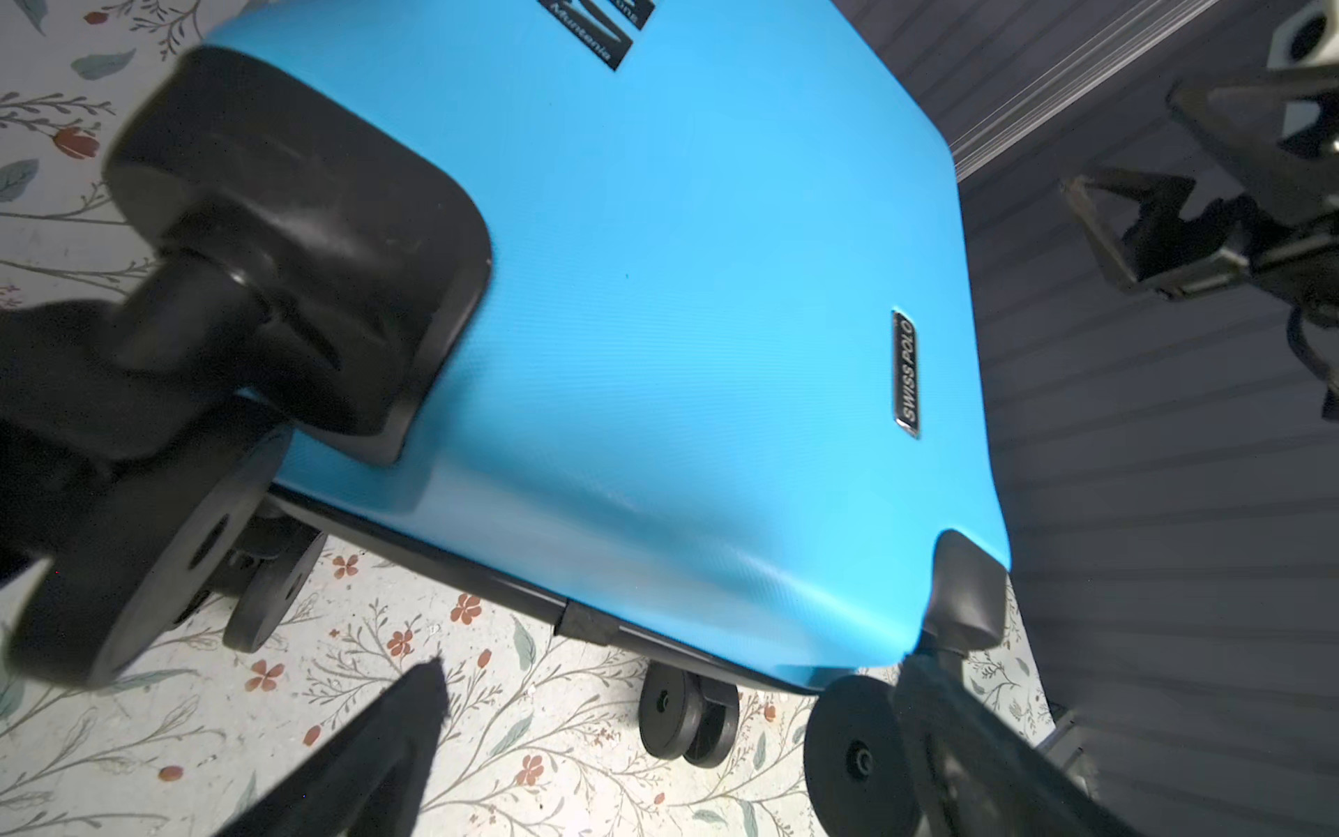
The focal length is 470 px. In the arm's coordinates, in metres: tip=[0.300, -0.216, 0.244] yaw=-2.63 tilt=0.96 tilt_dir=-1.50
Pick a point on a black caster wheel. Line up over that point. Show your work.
Black caster wheel: pixel (160, 527)
Going straight down, the gripper lands at: (462, 642)
Offset right in the picture ≈ -0.087 m
Offset up in the picture ≈ 0.027 m
Picture right, in the arm's axes = (cos(yaw), sin(yaw)) = (cos(-2.63), sin(-2.63)) = (-0.872, -0.490)
Picture up, in the arm's axes = (-sin(yaw), cos(yaw)) = (0.490, -0.872)
Move = offset right · picture right + offset up · picture up = -0.087 · (-0.872, -0.490) + 0.027 · (0.490, -0.872) = (0.089, 0.019) m
Target = tip + move = (0.300, -0.216) + (0.089, 0.019) = (0.389, -0.197) m
Distance to move = √(0.089² + 0.019²) = 0.091 m
Lined up already (within 0.02 m)? 0.091 ≥ 0.02, so no
